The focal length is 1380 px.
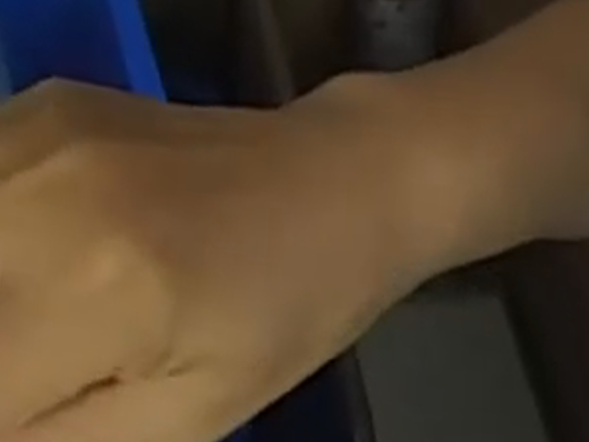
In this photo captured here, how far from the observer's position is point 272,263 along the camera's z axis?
27.6cm

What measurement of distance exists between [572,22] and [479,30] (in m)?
0.955

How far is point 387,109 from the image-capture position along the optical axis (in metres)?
0.321

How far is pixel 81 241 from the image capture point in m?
0.259

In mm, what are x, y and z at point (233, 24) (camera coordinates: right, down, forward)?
(-44, -141, 985)

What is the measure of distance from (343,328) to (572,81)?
9.4 centimetres

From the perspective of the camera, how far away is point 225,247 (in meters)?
0.270

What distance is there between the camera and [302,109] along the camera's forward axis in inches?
12.55

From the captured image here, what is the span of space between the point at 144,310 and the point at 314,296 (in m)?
0.040

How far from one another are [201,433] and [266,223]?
46 millimetres

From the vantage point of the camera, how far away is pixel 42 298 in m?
0.259

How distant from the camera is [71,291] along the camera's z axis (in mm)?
257

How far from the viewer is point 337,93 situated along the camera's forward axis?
0.322 m

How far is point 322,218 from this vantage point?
28.7 centimetres

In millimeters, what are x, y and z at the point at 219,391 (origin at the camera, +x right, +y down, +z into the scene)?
(-15, 34, 280)

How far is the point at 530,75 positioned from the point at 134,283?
12.9cm

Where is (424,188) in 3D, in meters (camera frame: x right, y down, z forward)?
(0.029, -0.007, 0.305)

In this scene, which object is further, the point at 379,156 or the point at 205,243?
the point at 379,156
